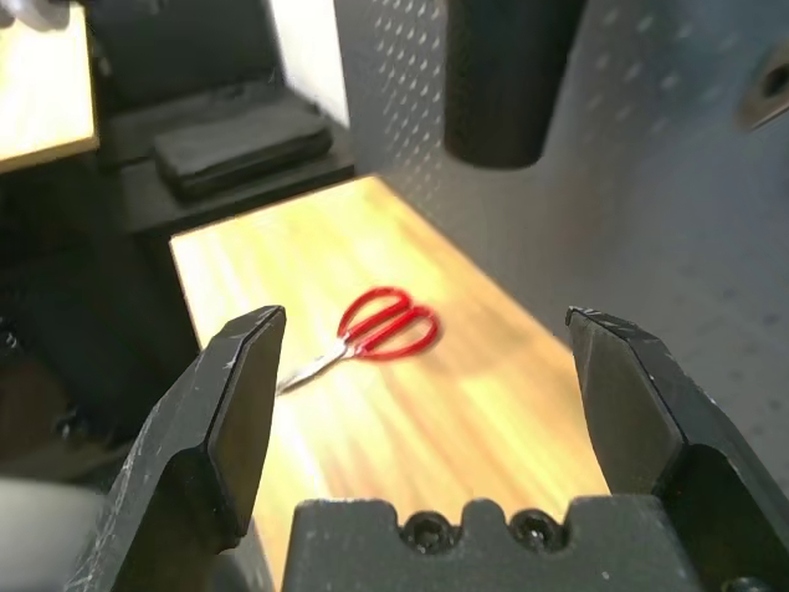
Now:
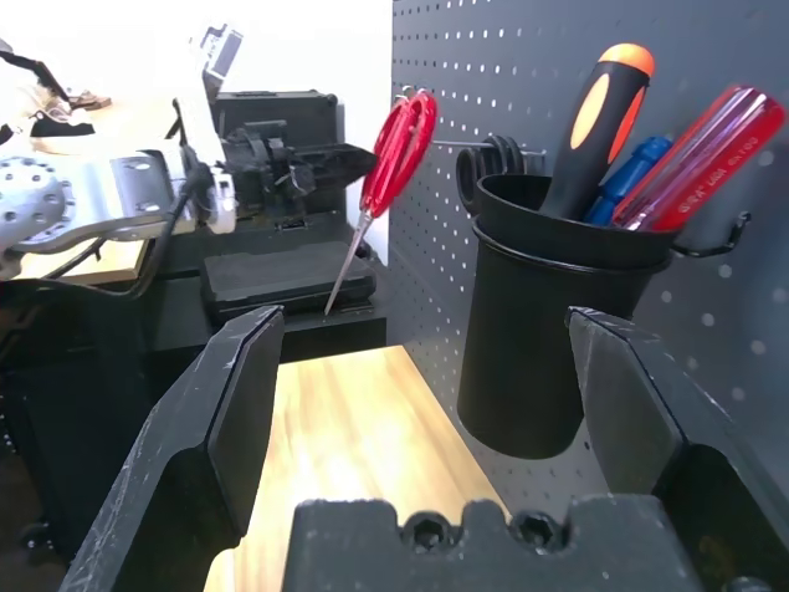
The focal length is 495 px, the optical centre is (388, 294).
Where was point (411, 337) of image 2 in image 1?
[384, 162]
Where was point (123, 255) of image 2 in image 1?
[78, 127]
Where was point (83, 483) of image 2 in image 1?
[98, 369]
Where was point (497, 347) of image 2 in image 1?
[473, 72]
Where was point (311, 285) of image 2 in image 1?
[267, 146]
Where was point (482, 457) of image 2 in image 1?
[463, 244]
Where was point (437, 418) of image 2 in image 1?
[418, 226]
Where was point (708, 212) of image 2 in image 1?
out of view
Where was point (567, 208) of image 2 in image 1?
out of view
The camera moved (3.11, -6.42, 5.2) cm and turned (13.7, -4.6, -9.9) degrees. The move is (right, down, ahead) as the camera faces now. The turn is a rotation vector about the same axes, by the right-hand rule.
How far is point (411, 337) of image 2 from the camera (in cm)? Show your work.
In image 1: (384, 162)
Lens distortion: small
With the camera's turn undone = (384, 162) rotated by (-13.7, 4.6, 9.9) degrees = (435, 287)
Parallax in y = 287 - 337 = -50 px
Pixels from centre = 287 - 294 = -7 px
Depth = (focal length * move down - pixels from centre * move ahead) / parallax = (495 * (-6.42) - (-7) * 5.2) / (-50) = (-3177.9 - (-36.4)) / (-50) = -3141.5 / (-50) = 62.8 cm
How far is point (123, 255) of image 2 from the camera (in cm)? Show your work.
In image 1: (78, 127)
Lens distortion: small
With the camera's turn undone = (78, 127) rotated by (-13.7, 4.6, 9.9) degrees = (166, 213)
Parallax in x = 166 - 123 = 43 px
Pixels from centre = 166 - 388 = -222 px
Depth = (focal length * move right - pixels from centre * move ahead) / parallax = (495 * 3.11 - (-222) * 5.2) / 43 = (1539.45 - (-1154.4)) / 43 = 2693.85 / 43 = 62.6 cm
